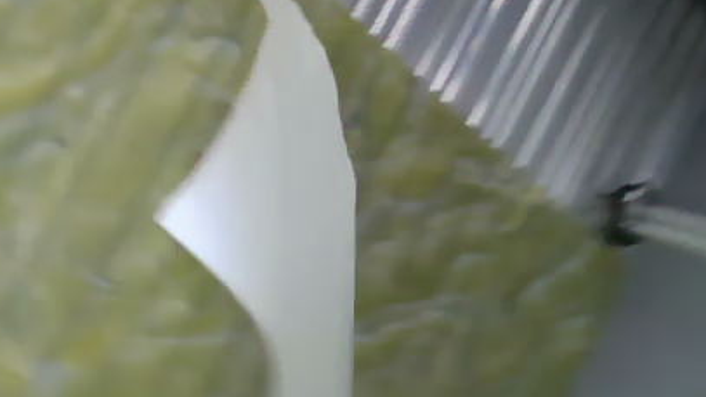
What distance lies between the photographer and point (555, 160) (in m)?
0.769

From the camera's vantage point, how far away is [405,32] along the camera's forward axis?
0.623 meters

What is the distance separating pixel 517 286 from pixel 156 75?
42.4 cm

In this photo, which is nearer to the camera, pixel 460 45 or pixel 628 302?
pixel 460 45

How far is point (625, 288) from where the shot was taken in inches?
34.86

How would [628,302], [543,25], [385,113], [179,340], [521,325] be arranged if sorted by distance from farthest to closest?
[628,302]
[521,325]
[543,25]
[385,113]
[179,340]

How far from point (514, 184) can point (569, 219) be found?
0.329ft

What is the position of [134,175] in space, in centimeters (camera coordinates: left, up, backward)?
(14.1, 1.5, -51.1)

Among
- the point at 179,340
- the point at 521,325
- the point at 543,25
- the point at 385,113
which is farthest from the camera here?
the point at 521,325

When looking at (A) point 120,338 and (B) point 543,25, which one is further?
(B) point 543,25

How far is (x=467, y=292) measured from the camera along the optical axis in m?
0.726

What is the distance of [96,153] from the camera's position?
1.620 ft

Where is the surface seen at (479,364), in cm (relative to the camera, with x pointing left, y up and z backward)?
(-12.4, -16.3, -75.9)

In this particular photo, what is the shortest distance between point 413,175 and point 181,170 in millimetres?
210

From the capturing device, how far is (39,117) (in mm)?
469

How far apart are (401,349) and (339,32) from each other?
11.14 inches

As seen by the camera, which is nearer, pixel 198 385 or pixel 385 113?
pixel 198 385

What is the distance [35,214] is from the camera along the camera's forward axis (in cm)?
47.9

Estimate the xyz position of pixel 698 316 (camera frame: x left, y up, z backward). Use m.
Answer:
(-0.410, -0.140, -0.924)

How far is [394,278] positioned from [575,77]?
0.275m

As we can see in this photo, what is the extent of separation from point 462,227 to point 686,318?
389 mm

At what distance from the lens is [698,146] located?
954 mm

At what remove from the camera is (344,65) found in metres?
0.592
